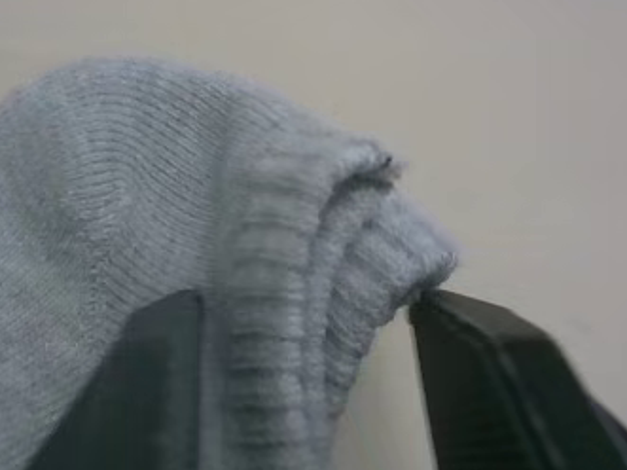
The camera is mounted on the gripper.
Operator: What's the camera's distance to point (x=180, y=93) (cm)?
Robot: 10.5 cm
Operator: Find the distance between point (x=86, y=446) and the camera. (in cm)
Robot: 6.4 cm
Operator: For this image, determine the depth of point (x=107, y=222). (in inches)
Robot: 3.9 in
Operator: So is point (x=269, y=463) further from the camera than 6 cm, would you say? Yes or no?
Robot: yes
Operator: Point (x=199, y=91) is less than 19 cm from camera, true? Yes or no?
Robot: yes
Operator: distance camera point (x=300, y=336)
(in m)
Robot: 0.085 m
